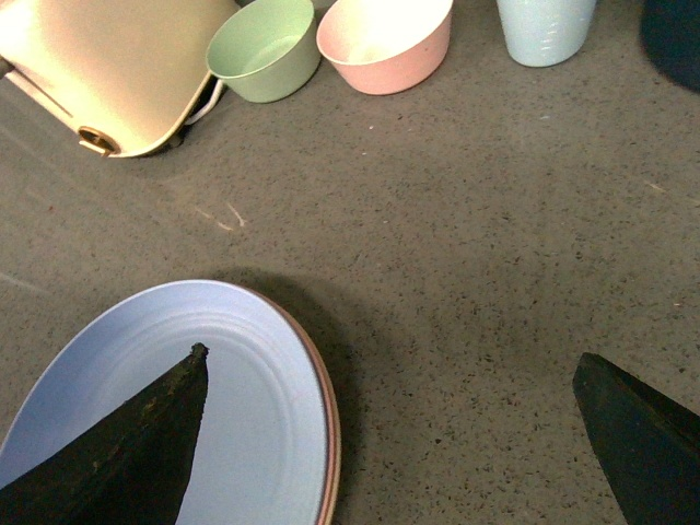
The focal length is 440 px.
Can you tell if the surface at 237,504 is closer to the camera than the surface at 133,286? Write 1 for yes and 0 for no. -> 1
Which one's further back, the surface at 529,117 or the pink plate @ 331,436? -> the surface at 529,117
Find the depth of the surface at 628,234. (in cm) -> 25.5 centimeters
